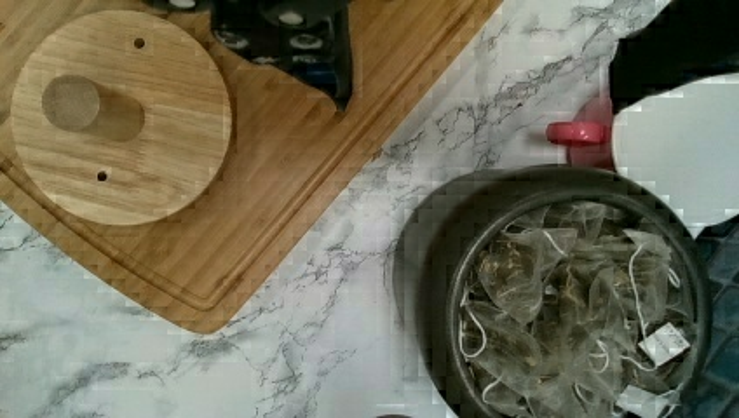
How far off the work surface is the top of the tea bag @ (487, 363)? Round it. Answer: 6 inches.
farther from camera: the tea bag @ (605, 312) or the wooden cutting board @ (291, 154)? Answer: The wooden cutting board.
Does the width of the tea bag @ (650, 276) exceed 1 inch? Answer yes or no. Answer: No.
